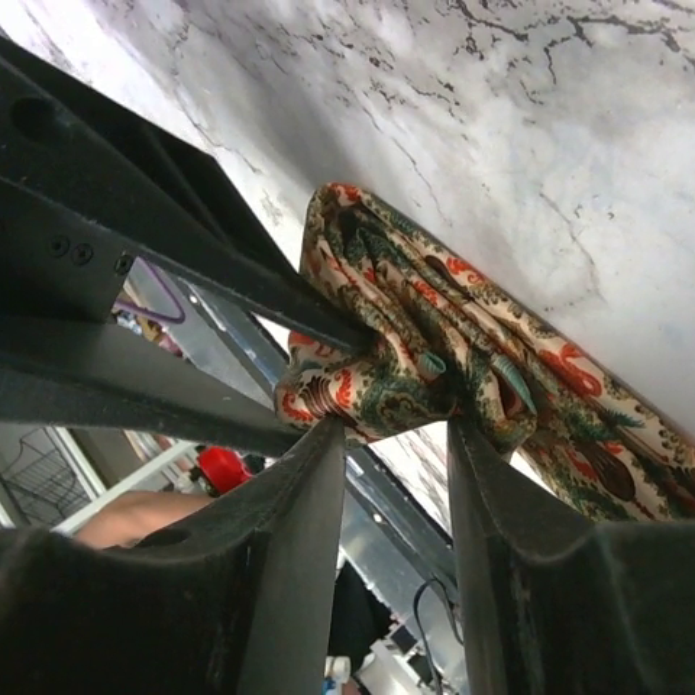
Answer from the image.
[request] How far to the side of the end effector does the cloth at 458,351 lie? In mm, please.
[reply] Estimate: 16 mm to the right.
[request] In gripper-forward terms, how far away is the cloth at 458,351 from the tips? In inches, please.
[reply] 0.2 in from the fingertips.
